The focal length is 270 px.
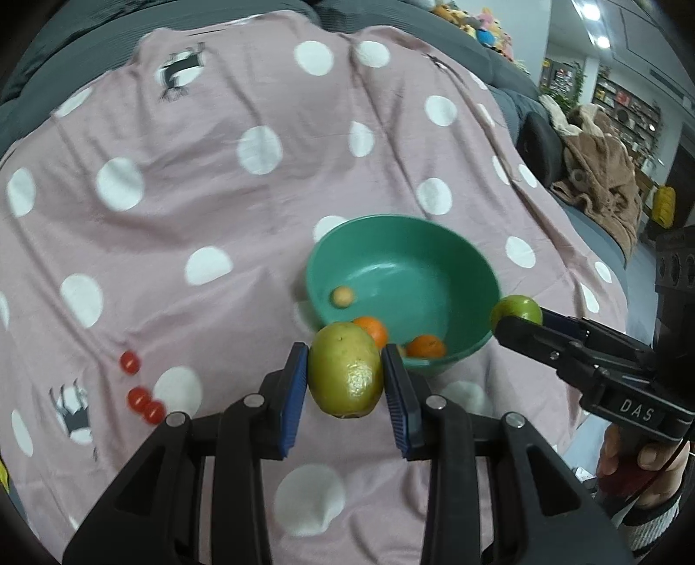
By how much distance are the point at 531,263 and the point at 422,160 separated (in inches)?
11.00

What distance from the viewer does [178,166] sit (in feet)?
0.865

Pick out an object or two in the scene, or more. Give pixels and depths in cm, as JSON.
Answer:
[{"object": "yellow-green fruit", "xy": [345, 370], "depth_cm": 10.1}, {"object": "green bowl", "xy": [452, 244], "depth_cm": 31.9}]

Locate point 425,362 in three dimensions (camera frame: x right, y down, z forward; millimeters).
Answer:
(60, 61, 194)

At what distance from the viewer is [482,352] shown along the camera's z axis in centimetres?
28.1

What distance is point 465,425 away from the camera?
0.065 metres

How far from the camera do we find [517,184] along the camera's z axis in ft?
1.460

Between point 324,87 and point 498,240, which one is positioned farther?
point 498,240

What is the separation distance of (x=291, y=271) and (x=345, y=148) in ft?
0.807

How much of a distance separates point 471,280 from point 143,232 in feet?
1.405

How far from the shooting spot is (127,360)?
0.231 meters

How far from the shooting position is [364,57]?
1.200 feet

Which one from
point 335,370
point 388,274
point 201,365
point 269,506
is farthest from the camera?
point 388,274

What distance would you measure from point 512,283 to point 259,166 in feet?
1.423

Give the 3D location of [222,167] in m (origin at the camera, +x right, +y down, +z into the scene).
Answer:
(-0.168, -0.156, 0.303)

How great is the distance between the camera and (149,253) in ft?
0.953

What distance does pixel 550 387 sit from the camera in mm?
260

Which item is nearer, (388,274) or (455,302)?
(455,302)
